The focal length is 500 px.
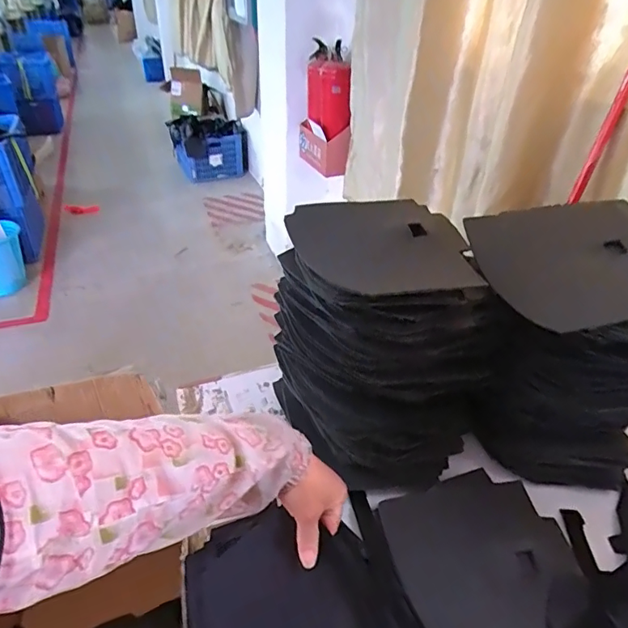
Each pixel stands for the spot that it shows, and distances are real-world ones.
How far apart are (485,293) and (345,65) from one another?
5.061 feet

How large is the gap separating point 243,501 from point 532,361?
351 millimetres

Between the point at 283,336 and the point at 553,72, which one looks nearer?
the point at 283,336

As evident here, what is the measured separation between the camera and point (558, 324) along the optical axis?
19.07 inches

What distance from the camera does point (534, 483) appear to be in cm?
63.9

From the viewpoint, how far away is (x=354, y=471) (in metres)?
0.628

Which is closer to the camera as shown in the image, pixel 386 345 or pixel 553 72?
pixel 386 345

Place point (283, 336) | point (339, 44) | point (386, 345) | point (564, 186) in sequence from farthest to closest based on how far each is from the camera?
point (339, 44) → point (564, 186) → point (283, 336) → point (386, 345)

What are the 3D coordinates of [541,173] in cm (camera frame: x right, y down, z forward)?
(49.5, -30.5, 108.5)

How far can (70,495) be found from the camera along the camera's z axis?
32.4cm

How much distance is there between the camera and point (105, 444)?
1.192 feet

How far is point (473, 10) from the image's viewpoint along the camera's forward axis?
1.213 metres

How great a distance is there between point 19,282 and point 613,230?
2.205 meters

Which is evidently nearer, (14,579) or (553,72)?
(14,579)

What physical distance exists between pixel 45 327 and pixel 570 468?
6.774 feet

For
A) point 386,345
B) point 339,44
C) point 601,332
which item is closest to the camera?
point 601,332

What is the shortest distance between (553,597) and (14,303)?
229.0 cm

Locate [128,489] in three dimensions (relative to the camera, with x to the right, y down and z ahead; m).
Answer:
(-0.133, 0.125, 0.357)

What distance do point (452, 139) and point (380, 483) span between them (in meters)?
1.086

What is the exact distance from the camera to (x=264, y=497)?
0.451 meters

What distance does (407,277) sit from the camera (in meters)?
0.630

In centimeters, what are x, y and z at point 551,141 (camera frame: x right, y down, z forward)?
(49.9, -36.3, 104.8)

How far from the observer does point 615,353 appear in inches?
21.60
